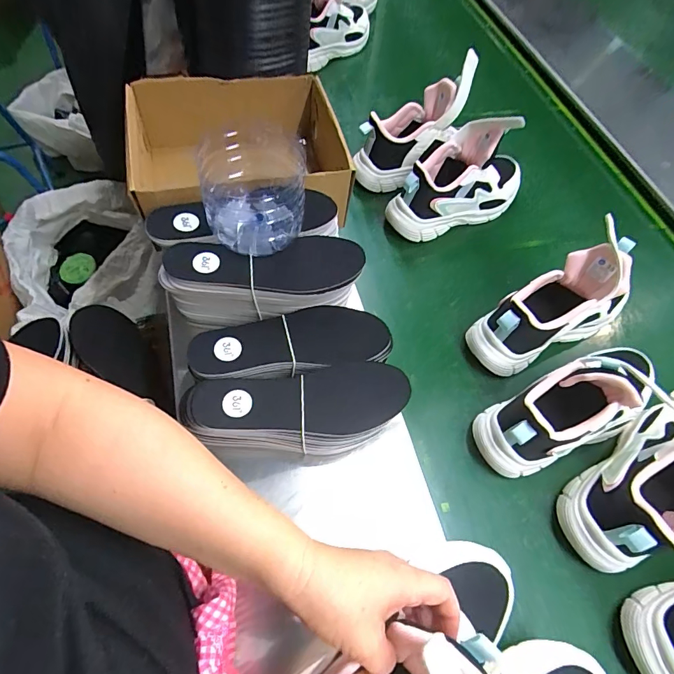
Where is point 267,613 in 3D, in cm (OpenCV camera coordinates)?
(-7.7, 30.7, 45.9)

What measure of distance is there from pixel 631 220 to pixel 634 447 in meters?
0.442

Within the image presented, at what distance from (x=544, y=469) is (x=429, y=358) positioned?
18.1 centimetres

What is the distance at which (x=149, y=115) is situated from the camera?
0.594m

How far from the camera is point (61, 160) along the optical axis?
1452mm

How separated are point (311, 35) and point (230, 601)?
881mm

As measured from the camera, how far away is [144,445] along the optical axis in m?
0.250

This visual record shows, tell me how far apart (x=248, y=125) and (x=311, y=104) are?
0.099 m

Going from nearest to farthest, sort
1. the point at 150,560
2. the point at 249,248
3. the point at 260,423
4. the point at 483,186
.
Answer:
the point at 150,560
the point at 260,423
the point at 249,248
the point at 483,186

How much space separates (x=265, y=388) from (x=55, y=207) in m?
1.097

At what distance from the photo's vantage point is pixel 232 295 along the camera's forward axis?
1.451ft

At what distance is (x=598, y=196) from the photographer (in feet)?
2.264

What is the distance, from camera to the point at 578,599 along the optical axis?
1.349 ft

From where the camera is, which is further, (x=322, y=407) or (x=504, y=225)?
(x=504, y=225)

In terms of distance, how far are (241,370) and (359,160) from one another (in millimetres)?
403

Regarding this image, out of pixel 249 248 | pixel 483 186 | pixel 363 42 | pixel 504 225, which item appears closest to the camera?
pixel 249 248

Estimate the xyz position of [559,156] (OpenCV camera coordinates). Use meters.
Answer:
(0.390, -0.317, 0.726)

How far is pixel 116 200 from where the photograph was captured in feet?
3.804

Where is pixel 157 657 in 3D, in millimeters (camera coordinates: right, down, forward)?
(-98, 174, 224)

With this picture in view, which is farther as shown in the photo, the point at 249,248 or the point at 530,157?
the point at 530,157

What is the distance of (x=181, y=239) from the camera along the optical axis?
45.1 centimetres

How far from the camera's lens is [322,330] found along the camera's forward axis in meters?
0.448

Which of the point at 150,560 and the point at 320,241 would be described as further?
the point at 320,241
